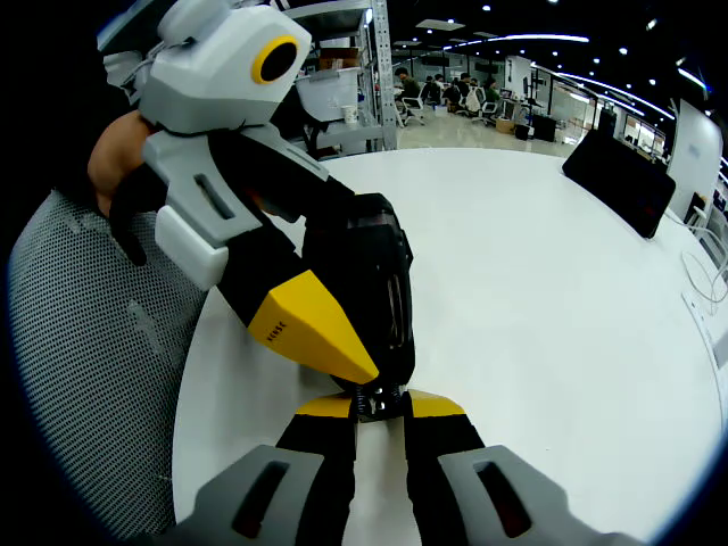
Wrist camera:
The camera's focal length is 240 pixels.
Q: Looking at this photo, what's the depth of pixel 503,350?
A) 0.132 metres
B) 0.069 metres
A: A
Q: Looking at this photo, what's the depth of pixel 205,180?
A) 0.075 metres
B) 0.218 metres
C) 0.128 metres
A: A
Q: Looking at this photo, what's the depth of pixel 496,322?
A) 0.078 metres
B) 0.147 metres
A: B
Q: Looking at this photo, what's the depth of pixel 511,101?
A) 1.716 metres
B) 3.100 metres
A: B
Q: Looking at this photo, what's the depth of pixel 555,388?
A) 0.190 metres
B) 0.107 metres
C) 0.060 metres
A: B
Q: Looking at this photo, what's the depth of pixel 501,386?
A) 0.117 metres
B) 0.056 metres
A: A
